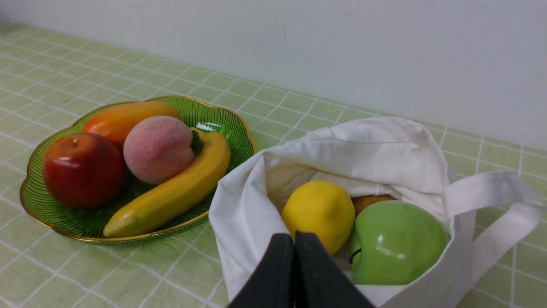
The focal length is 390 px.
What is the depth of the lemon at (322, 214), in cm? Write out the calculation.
Physical span ≈ 6.0 cm
Endpoints: (288, 199), (352, 228)
Apparent span = √((352 − 288)² + (228 − 199)²) = 70 px
Distance = focal length × physical span / apparent span = 390 × 6.0 / 70 = 33.4 cm
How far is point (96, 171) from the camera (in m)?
0.40
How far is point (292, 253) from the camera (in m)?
0.10
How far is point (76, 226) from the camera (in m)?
0.41
